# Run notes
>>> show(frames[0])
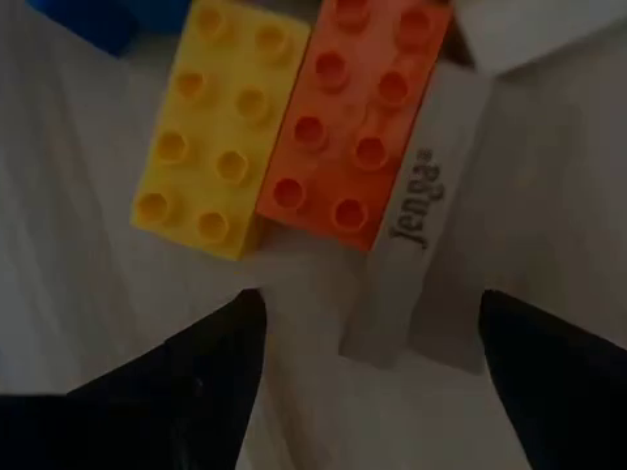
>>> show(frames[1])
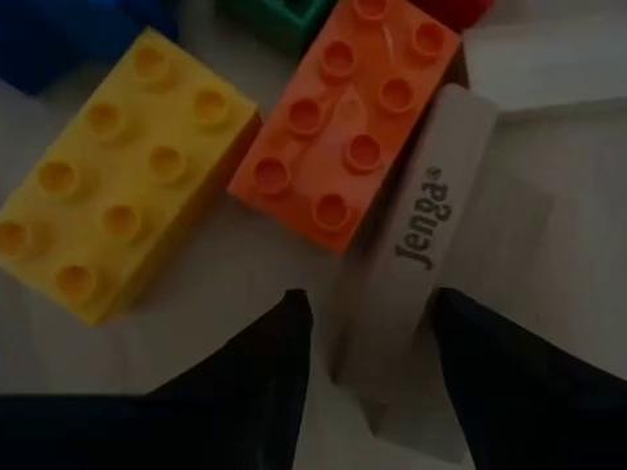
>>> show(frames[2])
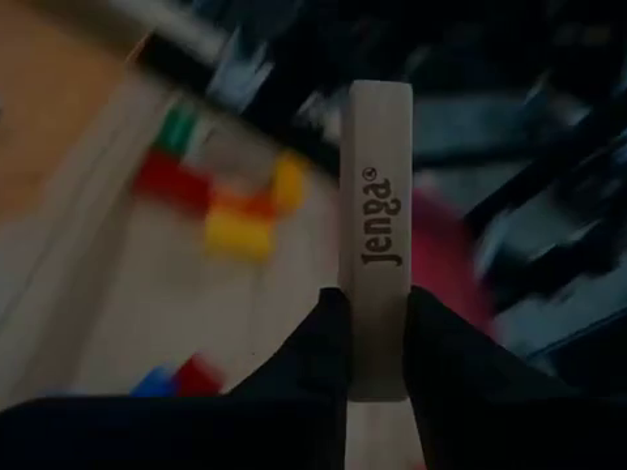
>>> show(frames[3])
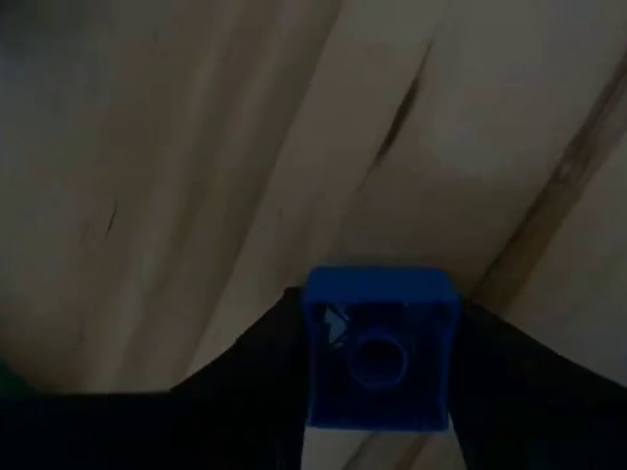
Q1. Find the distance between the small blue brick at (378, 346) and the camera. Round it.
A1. 9 cm

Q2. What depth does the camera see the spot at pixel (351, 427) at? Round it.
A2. 9 cm

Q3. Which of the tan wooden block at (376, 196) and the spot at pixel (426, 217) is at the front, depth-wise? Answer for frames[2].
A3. The tan wooden block at (376, 196)

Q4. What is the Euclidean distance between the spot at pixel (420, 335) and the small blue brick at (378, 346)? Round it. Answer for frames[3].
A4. 1 cm

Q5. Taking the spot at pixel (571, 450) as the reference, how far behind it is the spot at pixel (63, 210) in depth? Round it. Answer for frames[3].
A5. 6 cm

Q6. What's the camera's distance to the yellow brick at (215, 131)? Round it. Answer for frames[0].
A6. 11 cm

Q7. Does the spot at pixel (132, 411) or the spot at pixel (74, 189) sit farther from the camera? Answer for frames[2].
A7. The spot at pixel (74, 189)

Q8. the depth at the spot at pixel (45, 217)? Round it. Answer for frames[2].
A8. 33 cm

